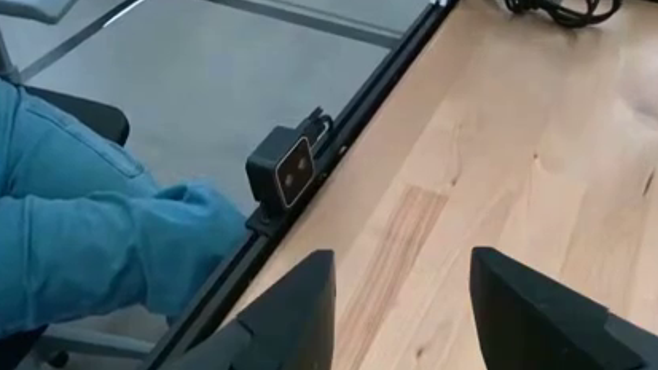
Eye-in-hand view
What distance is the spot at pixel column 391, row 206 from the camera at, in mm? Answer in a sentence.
I'd say 403 millimeters.
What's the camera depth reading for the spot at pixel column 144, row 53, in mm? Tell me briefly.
Somewhere near 2058 millimeters.
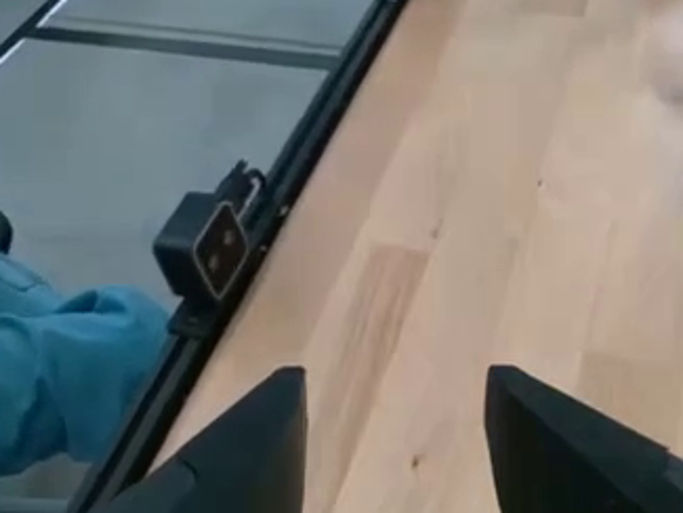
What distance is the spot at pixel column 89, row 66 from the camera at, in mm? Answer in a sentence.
I'd say 2173 millimeters.
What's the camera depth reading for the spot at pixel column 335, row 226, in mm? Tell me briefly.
Somewhere near 431 millimeters.
